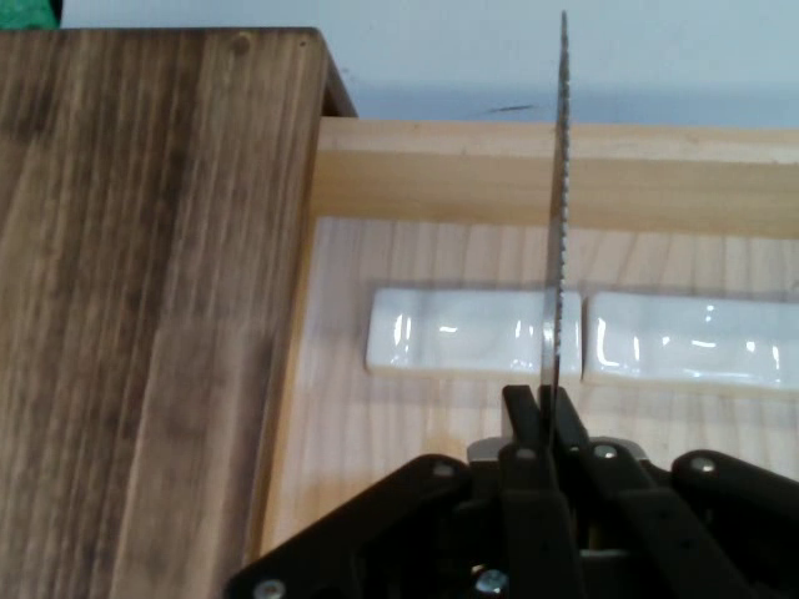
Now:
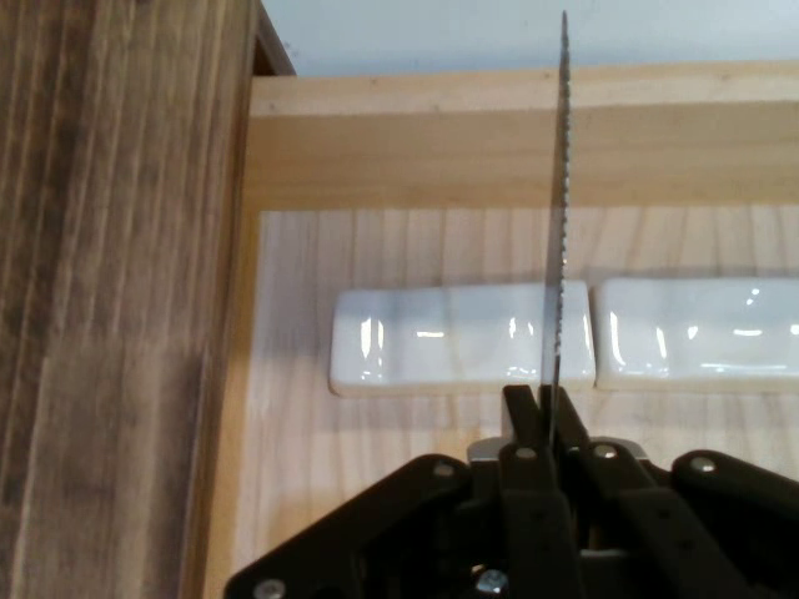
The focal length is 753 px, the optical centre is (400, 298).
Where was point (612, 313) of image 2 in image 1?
[601, 321]
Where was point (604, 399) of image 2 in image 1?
[588, 392]
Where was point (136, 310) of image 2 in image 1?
[226, 299]
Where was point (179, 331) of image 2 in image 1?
[258, 317]
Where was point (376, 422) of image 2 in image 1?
[401, 398]
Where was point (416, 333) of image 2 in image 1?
[438, 328]
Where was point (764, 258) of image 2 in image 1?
[732, 282]
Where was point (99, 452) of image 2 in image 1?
[195, 404]
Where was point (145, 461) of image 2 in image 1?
[229, 413]
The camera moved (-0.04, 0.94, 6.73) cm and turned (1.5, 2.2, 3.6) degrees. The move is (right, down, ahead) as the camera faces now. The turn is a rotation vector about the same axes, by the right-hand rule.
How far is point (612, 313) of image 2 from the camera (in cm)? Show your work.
Match in image 1: (601, 321)
Lens distortion: small
With the camera's turn undone = (601, 321) rotated by (-1.5, -2.2, -3.6) degrees = (572, 329)
Shift in x = 572 - 612 = -40 px
Pixels from centre = 572 - 400 = 172 px
Depth = (focal length * move right - pixels from centre * move ahead) / shift = (753 * (-0.04) - 172 * 6.73) / (-40) = (-30.12 - 1157.56) / (-40) = -1187.68 / (-40) = 29.7 cm
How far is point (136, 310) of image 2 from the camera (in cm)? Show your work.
Match in image 1: (226, 299)
Lens distortion: small
With the camera's turn undone = (226, 299) rotated by (-1.5, -2.2, -3.6) degrees = (196, 331)
Shift in x = 196 - 136 = 60 px
Pixels from centre = 196 - 400 = -204 px
Depth = (focal length * move right - pixels from centre * move ahead) / shift = (753 * (-0.04) - (-204) * 6.73) / 60 = (-30.12 - (-1372.92)) / 60 = 1342.8 / 60 = 22.4 cm
